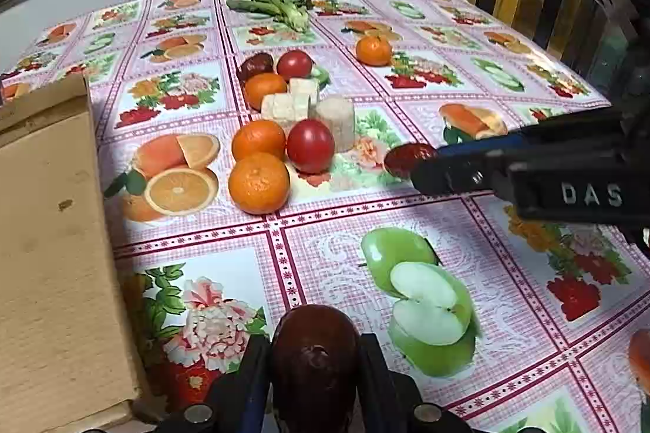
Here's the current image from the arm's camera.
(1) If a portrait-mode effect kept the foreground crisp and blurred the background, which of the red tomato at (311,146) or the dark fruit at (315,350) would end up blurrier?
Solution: The red tomato.
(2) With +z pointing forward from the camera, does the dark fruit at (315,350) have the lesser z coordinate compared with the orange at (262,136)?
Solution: Yes.
